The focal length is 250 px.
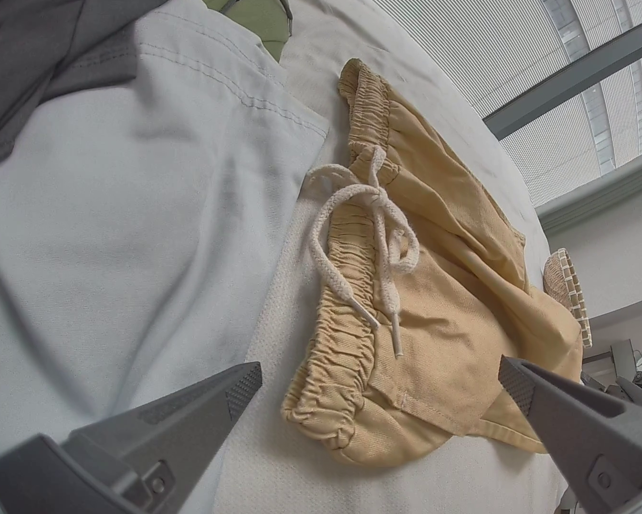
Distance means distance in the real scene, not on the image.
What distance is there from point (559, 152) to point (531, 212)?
773 mm

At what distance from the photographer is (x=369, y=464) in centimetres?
8.7

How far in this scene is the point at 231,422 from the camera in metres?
0.08

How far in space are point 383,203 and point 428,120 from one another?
0.29 metres

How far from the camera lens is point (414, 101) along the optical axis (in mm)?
320

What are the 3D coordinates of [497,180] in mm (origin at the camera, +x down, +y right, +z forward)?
(-191, 436, 498)

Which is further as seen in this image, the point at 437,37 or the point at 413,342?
the point at 437,37

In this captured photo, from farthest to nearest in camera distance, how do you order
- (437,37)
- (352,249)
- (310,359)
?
(437,37) → (352,249) → (310,359)

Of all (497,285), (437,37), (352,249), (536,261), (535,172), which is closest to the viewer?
(352,249)

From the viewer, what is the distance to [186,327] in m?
0.08

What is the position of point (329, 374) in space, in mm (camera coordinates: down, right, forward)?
(44, 2, 89)

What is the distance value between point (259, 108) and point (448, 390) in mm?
185

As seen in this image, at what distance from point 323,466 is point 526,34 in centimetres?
152.0

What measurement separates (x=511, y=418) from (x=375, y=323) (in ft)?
0.64

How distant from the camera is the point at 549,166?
109.0 cm

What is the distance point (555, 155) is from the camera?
100.9cm

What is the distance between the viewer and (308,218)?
0.450 ft

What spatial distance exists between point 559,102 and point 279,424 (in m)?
1.58

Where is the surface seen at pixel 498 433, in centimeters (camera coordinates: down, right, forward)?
(16.9, 15.3, 16.2)

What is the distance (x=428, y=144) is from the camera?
0.17m

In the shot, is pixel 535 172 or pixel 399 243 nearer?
pixel 399 243

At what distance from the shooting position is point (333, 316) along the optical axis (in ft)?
0.35

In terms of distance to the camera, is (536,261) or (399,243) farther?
(536,261)
